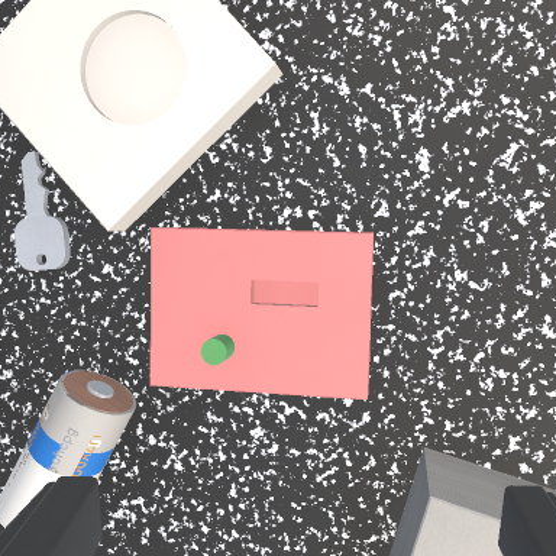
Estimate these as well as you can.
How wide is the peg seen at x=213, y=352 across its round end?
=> About 0.8 cm
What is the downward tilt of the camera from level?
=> About 77 degrees
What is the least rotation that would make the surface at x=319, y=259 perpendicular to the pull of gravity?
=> About 0 degrees
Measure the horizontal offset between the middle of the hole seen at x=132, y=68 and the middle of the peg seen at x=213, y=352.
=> About 9.3 cm
